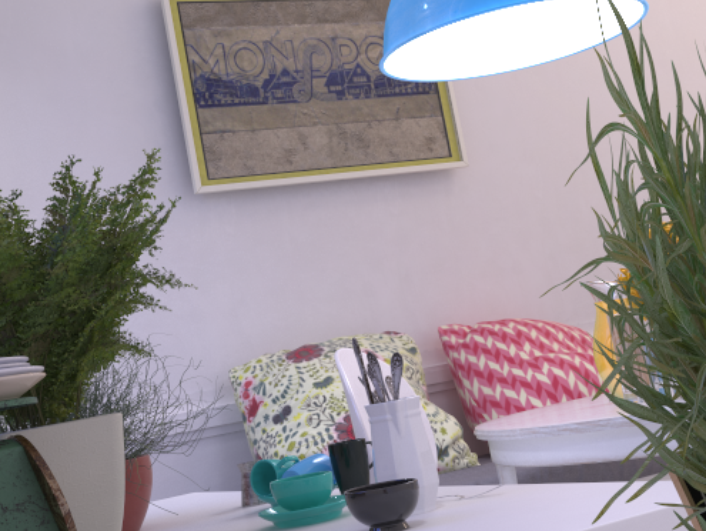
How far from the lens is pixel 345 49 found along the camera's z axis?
4.02 meters

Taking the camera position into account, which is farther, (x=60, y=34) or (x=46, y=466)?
(x=60, y=34)

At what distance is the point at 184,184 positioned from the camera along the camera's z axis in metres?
3.75

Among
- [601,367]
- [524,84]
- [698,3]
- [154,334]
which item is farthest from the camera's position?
[698,3]

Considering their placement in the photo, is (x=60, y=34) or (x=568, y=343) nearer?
(x=60, y=34)

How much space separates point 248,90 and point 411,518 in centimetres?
258

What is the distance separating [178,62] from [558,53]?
1302 millimetres

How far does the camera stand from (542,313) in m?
4.29

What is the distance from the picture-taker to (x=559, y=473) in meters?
3.24

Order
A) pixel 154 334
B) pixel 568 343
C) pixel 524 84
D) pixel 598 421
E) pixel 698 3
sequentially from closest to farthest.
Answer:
pixel 598 421 → pixel 154 334 → pixel 568 343 → pixel 524 84 → pixel 698 3

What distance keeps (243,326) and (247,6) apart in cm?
99

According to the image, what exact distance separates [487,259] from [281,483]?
2735 millimetres

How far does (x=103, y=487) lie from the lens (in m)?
1.50

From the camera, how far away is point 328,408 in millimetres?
3384

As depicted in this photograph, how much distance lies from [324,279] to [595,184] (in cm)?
115

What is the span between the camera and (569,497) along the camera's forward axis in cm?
134

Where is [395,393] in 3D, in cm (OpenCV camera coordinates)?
(5, 14, 144)

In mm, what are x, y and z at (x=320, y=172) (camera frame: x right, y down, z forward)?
(-102, -289, 3898)

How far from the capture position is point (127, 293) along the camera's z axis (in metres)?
1.55

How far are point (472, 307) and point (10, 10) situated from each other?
1721 millimetres

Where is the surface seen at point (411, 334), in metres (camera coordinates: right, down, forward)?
(0.18, 0.22, 4.03)

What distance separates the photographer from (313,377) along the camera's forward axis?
3.49m

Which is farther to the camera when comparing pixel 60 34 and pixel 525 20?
pixel 60 34
